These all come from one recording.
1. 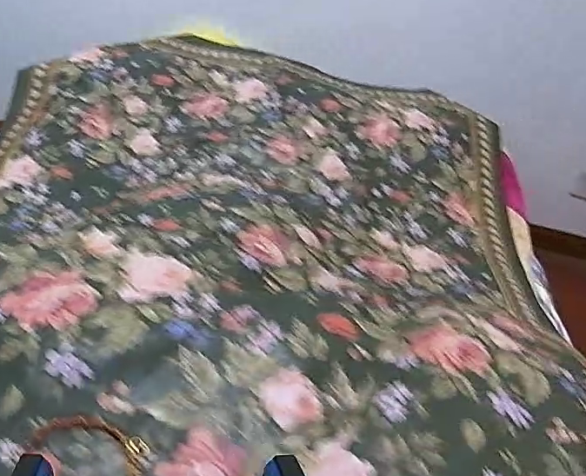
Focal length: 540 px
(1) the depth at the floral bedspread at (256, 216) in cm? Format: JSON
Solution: {"estimate_cm": 51.5}
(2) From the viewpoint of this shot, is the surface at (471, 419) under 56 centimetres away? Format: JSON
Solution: {"estimate": true}
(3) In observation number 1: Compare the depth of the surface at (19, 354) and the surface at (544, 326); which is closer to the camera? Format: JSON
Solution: {"estimate": "surface at (19, 354)"}
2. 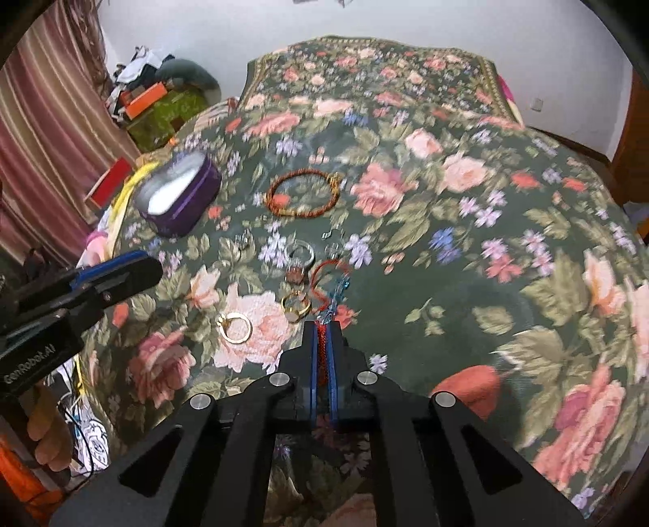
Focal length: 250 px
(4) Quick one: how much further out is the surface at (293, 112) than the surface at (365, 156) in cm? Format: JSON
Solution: {"estimate_cm": 5.8}
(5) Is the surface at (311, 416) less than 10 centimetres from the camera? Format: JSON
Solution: {"estimate": true}
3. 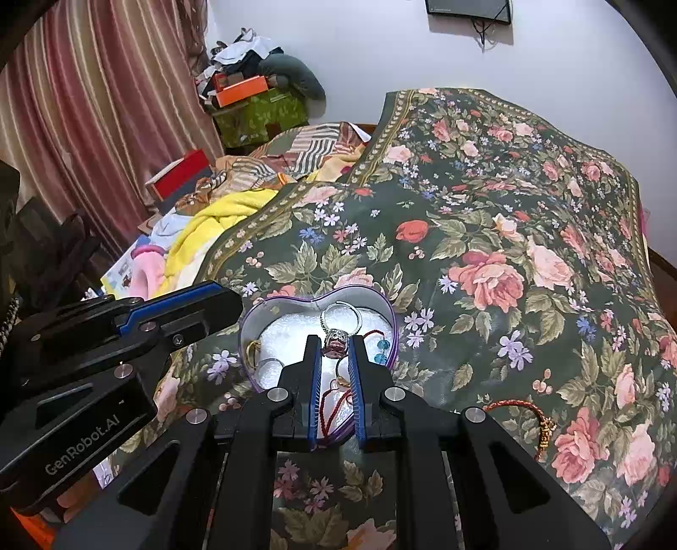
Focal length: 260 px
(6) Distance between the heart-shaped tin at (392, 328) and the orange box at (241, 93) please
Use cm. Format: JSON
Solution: {"estimate_cm": 148.0}
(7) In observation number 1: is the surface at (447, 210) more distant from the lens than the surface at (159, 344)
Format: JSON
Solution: {"estimate": true}
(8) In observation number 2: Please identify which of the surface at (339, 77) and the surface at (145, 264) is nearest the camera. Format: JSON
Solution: {"estimate": "surface at (145, 264)"}
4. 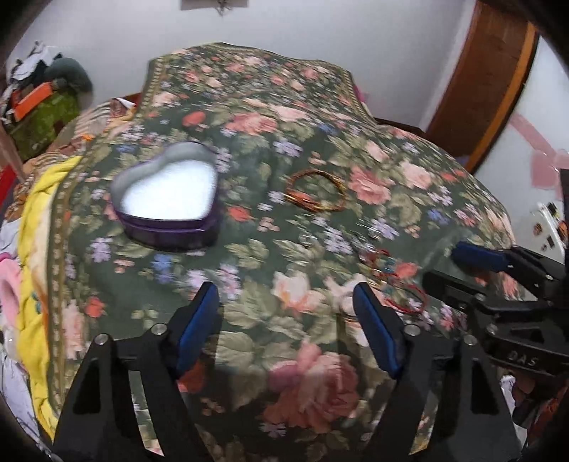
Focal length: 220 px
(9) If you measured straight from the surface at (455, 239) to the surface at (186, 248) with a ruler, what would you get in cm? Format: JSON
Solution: {"estimate_cm": 24.4}
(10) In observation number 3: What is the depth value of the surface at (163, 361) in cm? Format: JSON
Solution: {"estimate_cm": 7.4}
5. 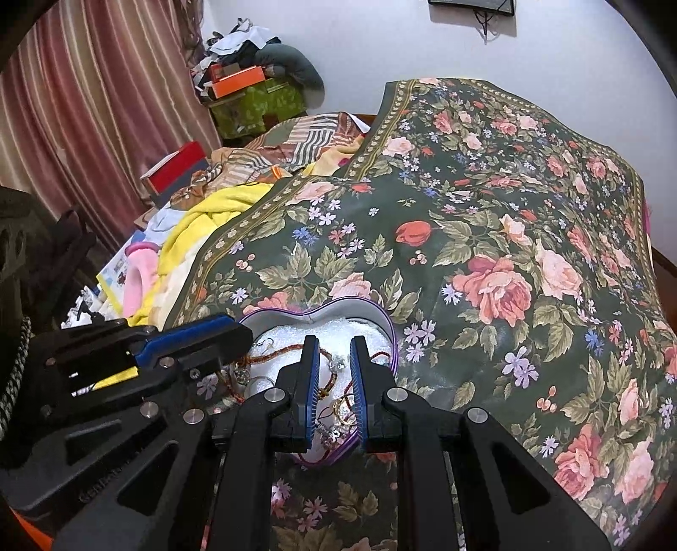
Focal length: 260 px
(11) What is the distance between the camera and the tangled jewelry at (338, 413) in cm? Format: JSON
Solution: {"estimate_cm": 12.3}
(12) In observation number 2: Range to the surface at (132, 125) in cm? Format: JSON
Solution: {"estimate_cm": 112.8}
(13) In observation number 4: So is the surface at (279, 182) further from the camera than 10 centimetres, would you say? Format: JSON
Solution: {"estimate": true}
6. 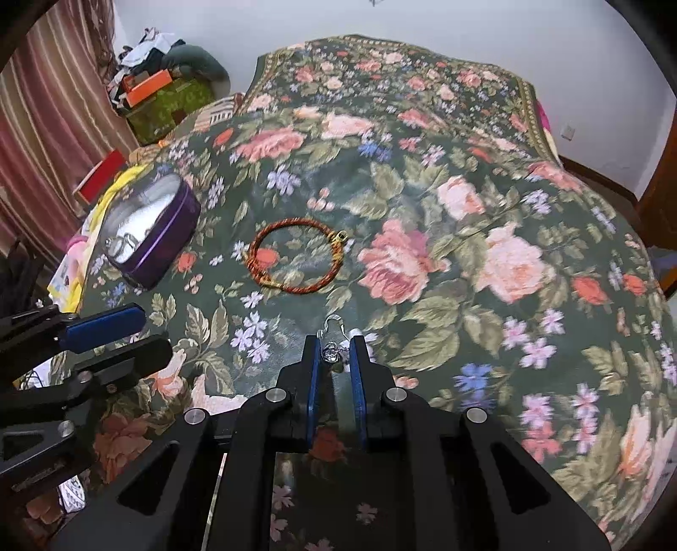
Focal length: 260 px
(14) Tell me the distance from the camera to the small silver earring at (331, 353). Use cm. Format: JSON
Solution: {"estimate_cm": 13.3}
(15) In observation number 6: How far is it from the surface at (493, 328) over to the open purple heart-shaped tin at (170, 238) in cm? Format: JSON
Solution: {"estimate_cm": 21.8}
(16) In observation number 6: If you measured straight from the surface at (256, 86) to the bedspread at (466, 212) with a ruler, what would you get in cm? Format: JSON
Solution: {"estimate_cm": 58.2}
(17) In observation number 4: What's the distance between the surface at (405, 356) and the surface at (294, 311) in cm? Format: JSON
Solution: {"estimate_cm": 9.0}
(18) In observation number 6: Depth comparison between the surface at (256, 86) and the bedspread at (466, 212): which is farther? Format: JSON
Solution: {"estimate": "surface at (256, 86)"}
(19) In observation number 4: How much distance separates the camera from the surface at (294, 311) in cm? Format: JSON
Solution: {"estimate_cm": 14.2}
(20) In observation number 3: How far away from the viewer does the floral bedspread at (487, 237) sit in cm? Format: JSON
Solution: {"estimate_cm": 19.3}
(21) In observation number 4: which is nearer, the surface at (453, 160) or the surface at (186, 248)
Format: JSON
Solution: {"estimate": "surface at (186, 248)"}
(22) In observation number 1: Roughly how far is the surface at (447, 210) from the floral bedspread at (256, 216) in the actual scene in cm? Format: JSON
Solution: {"estimate_cm": 33.7}
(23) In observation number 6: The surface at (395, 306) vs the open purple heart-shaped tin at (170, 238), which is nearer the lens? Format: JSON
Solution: {"estimate": "surface at (395, 306)"}
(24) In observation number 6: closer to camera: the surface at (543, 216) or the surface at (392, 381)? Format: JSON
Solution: {"estimate": "surface at (392, 381)"}
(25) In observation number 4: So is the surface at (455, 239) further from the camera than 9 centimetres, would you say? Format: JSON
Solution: {"estimate": true}
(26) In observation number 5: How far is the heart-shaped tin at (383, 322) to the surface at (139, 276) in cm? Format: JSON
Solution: {"estimate_cm": 57.9}
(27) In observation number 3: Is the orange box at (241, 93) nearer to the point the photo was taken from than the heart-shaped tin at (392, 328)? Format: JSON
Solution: {"estimate": false}
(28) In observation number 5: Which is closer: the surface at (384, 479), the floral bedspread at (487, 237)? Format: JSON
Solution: {"estimate": "surface at (384, 479)"}
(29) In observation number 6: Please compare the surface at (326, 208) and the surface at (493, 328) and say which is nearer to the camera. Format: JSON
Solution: {"estimate": "surface at (493, 328)"}
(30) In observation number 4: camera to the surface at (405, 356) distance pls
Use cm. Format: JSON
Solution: {"estimate_cm": 6.0}
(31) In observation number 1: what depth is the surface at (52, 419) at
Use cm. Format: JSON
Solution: {"estimate_cm": 26.4}
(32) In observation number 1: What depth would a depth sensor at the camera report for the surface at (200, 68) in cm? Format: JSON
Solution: {"estimate_cm": 83.2}
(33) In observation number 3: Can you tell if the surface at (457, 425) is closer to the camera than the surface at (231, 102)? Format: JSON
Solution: {"estimate": true}
